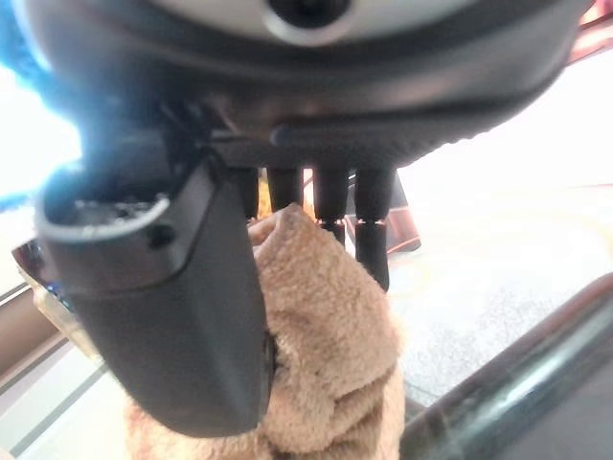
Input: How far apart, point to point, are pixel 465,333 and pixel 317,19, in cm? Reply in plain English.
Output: The estimated distance from pixel 317,19 to pixel 465,333 is 68.0 cm.
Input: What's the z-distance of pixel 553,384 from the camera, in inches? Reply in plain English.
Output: Along the camera's viewing axis, pixel 553,384 is 5.4 in out.
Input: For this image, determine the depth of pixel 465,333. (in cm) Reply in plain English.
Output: The camera is separated from pixel 465,333 by 59.3 cm.
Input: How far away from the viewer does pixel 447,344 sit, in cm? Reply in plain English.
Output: Pixel 447,344 lies at roughly 58.7 cm from the camera.
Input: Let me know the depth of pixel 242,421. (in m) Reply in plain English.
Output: The distance between the lens and pixel 242,421 is 0.065 m.
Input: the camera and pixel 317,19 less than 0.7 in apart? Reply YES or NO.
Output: NO
